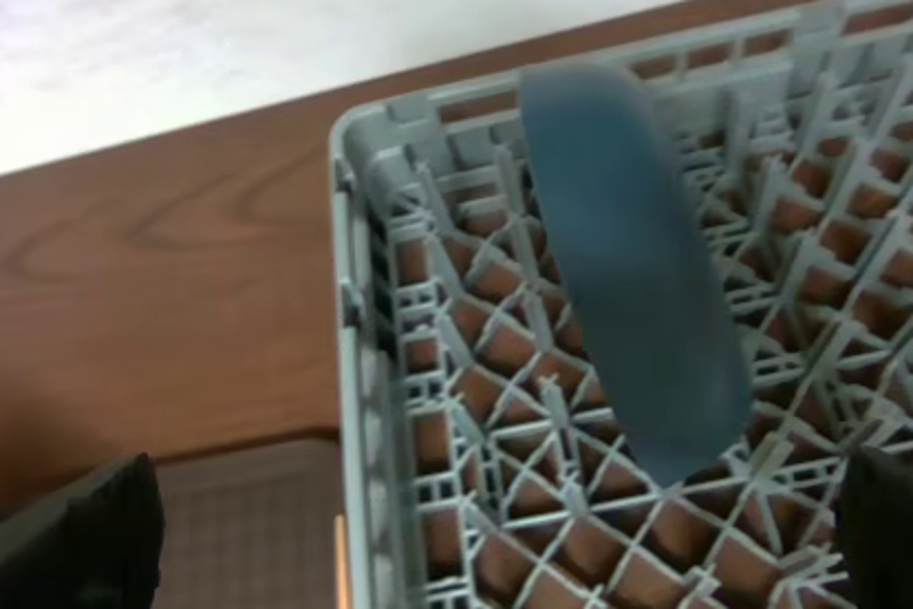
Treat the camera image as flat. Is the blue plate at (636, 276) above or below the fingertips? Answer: above
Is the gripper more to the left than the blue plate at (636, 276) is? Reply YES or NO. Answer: YES
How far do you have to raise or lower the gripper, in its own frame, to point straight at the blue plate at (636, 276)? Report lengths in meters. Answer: 0.038 m down
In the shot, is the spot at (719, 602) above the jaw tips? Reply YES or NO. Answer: NO
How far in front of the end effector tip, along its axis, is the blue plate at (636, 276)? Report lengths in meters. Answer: approximately 0.145 m
